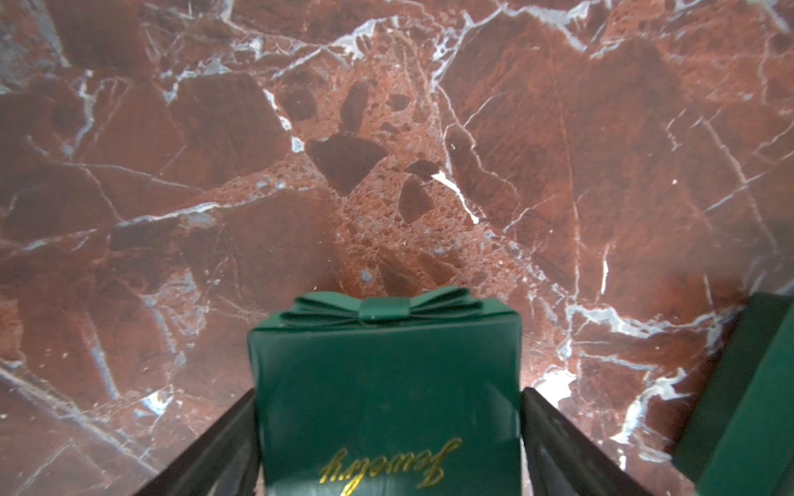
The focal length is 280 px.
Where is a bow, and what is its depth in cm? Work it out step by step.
Pixel: (321, 308)
Endpoints: (289, 310), (482, 302)
Apparent size = sqrt((482 - 289)**2 + (310 - 302)**2) = 193 px
Physical size ~ 6.3 cm
Distance = focal length * physical size / apparent size = 280 * 6.3 / 193 = 9.1 cm
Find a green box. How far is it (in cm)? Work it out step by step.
Pixel: (387, 379)
Endpoints: (255, 391), (519, 391)
Apparent size = 519 - 255 = 264 px
Physical size ~ 8.1 cm
Distance = focal length * physical size / apparent size = 280 * 8.1 / 264 = 8.6 cm
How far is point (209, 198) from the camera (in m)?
0.117
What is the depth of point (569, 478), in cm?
6.8
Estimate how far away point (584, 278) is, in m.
0.122
